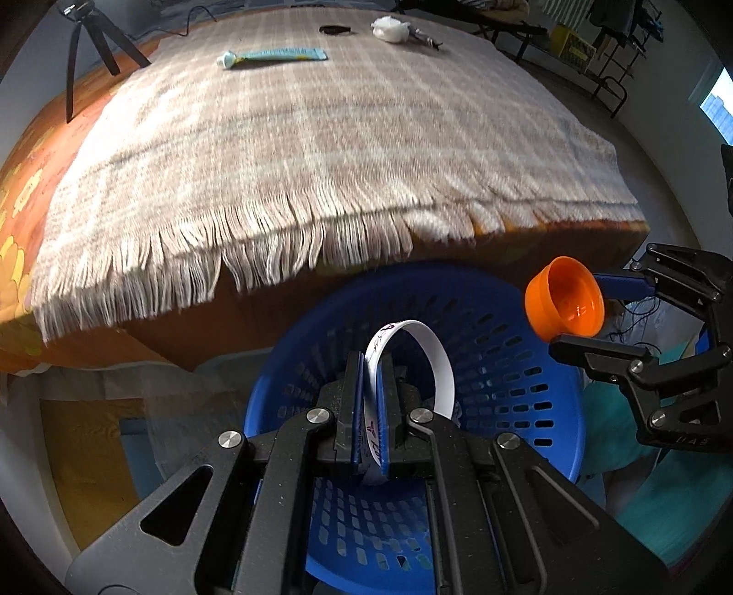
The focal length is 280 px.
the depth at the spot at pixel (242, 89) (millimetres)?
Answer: It's roughly 165mm from the lens.
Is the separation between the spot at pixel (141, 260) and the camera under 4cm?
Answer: No
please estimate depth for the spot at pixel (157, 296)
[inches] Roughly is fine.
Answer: I'd estimate 4in.
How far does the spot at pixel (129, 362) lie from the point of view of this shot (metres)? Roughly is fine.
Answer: Around 0.22m.
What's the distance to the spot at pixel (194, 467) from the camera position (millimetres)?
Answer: Around 50mm.
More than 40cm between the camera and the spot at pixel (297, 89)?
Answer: No
